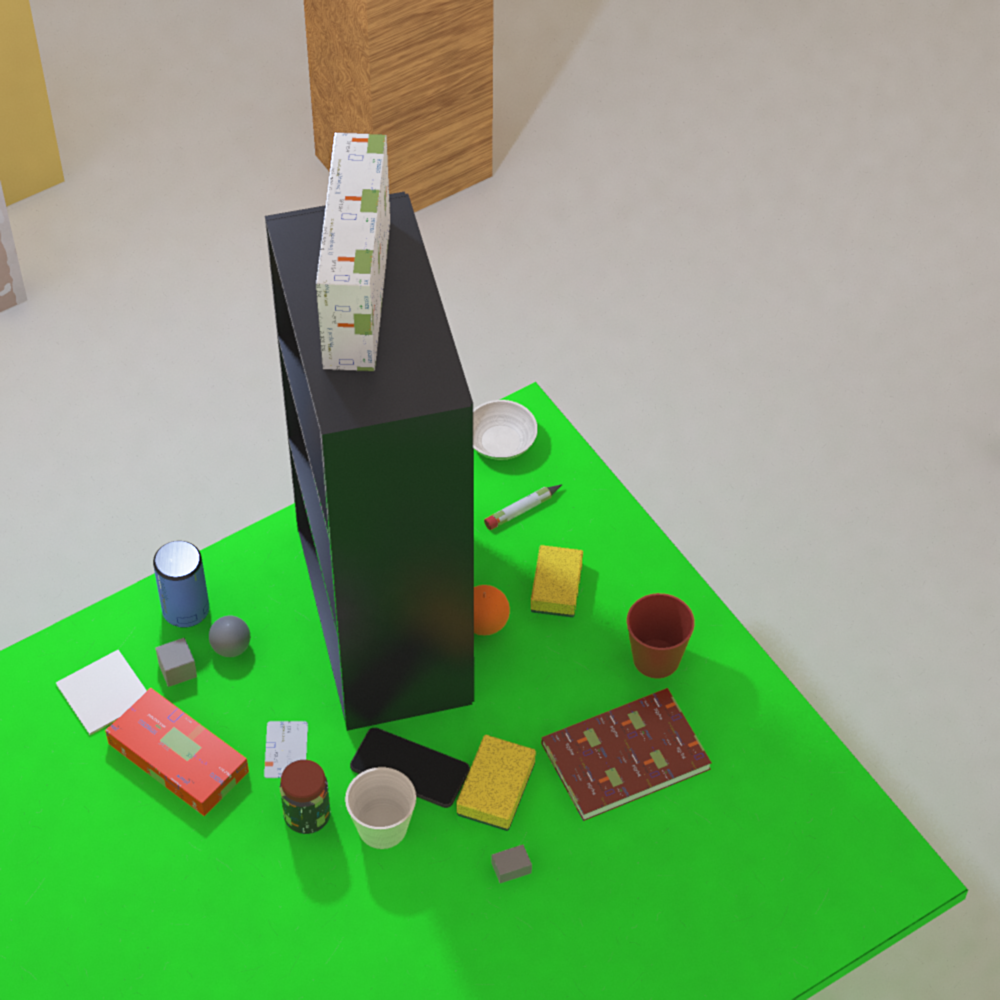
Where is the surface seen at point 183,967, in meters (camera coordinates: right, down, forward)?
(-0.397, 0.587, 3.011)

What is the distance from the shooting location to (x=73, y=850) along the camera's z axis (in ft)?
10.198

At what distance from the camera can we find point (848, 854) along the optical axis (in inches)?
122.56

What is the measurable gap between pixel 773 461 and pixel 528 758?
1.290 meters

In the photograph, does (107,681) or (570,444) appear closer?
(107,681)

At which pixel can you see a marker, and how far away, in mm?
[520,507], 3422 mm

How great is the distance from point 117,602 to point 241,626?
20.2 centimetres

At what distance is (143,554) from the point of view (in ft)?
13.653

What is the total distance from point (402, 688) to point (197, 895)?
0.377 meters

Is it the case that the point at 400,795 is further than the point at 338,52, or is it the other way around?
the point at 338,52

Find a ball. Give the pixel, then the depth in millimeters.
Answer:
(229, 636), 3245 millimeters

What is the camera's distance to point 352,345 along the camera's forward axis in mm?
2723

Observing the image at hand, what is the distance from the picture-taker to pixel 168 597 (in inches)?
128.25

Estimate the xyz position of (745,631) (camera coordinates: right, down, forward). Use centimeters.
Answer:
(34.0, 18.2, 331.8)

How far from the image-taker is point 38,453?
4.292 meters

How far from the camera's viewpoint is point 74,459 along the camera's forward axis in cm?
428.4

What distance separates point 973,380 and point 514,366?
2.769ft

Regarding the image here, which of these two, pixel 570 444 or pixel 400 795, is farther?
pixel 570 444

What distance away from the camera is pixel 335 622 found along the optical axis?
3059 millimetres
